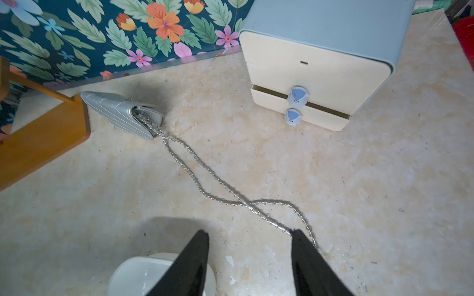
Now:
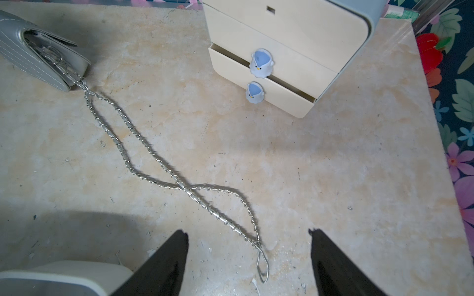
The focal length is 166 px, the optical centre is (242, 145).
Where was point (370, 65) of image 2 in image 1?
[403, 67]
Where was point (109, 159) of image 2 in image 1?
[186, 186]
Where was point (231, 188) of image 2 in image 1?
[284, 201]
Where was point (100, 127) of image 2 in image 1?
[176, 163]
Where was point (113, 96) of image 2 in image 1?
[182, 137]
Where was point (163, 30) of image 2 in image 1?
[208, 77]
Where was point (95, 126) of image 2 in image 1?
[173, 162]
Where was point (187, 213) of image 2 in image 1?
[251, 224]
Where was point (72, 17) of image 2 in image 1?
[145, 83]
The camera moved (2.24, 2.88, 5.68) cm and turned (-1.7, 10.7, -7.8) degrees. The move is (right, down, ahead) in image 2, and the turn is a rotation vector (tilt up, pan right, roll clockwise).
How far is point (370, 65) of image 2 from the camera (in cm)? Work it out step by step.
In image 1: (403, 67)
Lens distortion: small, but non-square pixels can throw off triangulation
Depth by eye ≈ 31.2 cm
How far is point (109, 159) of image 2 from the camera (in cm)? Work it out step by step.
In image 1: (186, 186)
Lens distortion: small
Without the rotation = (186, 186) rotated by (1.7, -10.7, 7.8) degrees = (144, 173)
Disparity in x = 144 - 109 = 35 px
Pixels from centre = 144 - 242 = -98 px
Depth = (focal length * move right - pixels from centre * move ahead) / disparity = (166 * 2.24 - (-98) * 5.68) / 35 = (371.84 - (-556.64)) / 35 = 928.48 / 35 = 26.5 cm
